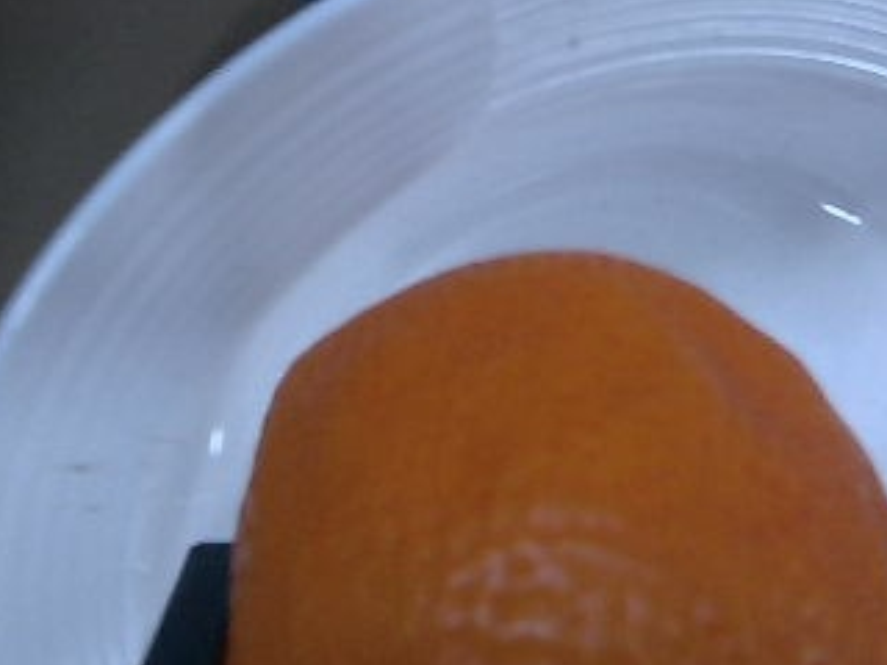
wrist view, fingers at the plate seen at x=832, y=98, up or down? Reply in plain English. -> Head up to aim at the plate seen at x=832, y=98.
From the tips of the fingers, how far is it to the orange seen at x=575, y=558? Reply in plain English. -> My estimate: 6 cm.
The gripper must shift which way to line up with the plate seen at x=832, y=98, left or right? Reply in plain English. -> Pretty sure it's right.
